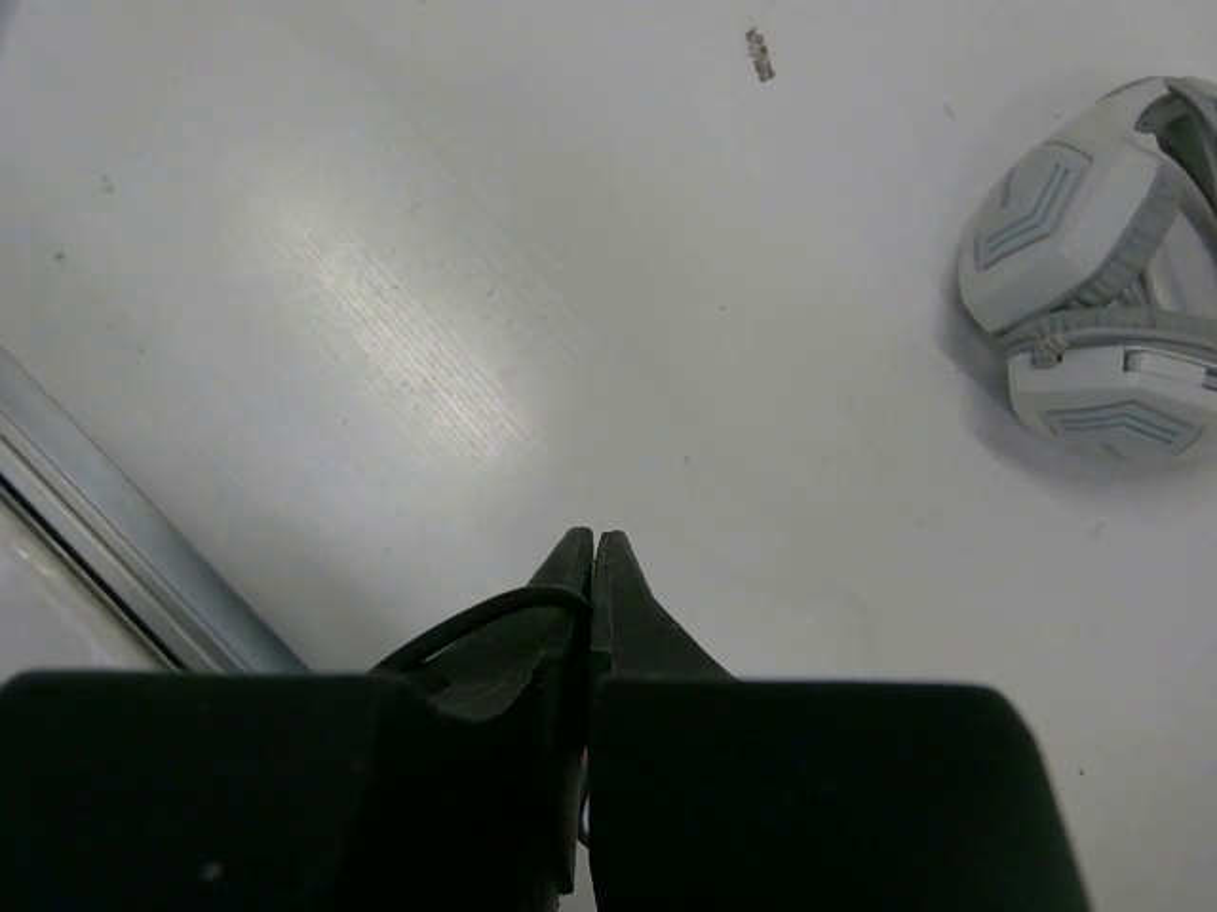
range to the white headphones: 33 centimetres
